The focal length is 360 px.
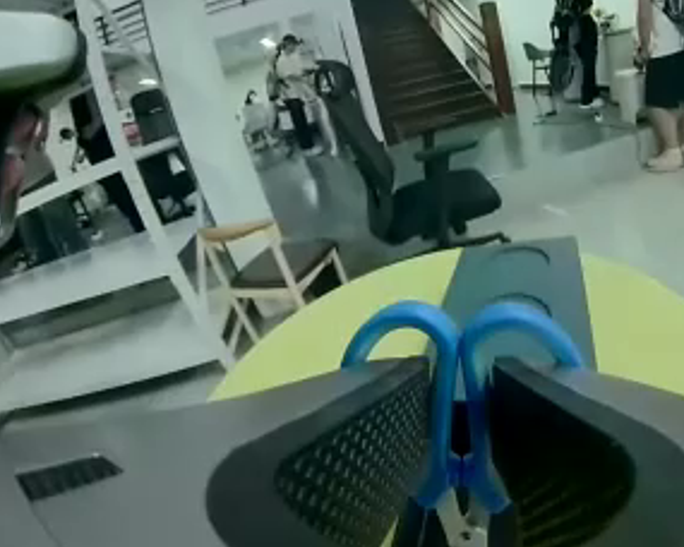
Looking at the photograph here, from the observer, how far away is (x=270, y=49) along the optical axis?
5621 millimetres

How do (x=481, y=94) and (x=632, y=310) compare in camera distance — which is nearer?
(x=632, y=310)

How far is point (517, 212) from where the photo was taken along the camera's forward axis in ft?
6.268

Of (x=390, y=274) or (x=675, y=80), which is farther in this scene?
(x=675, y=80)

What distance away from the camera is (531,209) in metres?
1.878

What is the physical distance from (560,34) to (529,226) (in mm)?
2053

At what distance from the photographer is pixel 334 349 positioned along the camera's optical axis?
48.2 cm

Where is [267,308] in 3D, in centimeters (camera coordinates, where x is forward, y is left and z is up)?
(197.8, 37.9, -18.0)

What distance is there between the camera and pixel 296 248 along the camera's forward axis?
5.237ft

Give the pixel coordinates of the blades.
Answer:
(466, 536)

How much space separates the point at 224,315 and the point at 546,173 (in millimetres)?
1847

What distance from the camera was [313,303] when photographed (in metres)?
0.590

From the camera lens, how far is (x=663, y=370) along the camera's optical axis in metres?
0.240

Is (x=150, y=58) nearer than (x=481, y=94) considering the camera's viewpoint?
Yes

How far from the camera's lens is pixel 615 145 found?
1.674m

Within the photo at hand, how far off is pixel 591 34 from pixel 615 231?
209.6 centimetres

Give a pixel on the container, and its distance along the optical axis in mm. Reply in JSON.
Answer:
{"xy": [522, 272], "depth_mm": 351}

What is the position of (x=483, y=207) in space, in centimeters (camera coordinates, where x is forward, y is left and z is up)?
(127.7, -52.5, 23.8)

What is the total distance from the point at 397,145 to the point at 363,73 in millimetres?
765
